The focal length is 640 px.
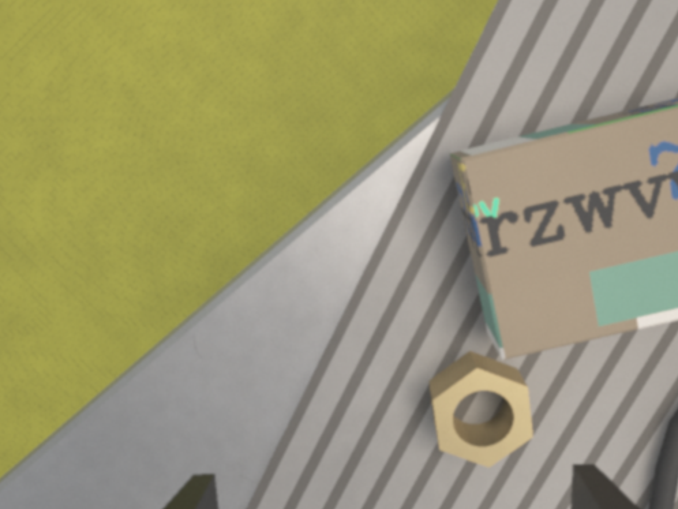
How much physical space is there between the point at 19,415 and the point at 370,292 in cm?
116.2

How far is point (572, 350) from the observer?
0.588 ft

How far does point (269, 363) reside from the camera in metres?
0.186

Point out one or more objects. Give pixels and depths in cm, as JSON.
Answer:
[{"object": "box", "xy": [643, 214], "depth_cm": 14.8}, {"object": "nut", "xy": [491, 431], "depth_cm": 17.8}]

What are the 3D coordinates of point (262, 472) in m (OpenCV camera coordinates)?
(-0.023, 0.066, 0.193)

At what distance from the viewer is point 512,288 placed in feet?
0.503

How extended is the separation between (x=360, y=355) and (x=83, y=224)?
0.992 meters

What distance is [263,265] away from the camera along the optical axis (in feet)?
0.591

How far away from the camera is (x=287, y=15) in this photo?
0.993 m

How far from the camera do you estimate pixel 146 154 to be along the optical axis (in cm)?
104.9

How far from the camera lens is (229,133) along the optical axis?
1034mm

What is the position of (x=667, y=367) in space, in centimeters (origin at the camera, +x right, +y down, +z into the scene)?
(9.5, 3.3, 17.9)

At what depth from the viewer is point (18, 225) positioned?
1.084 meters
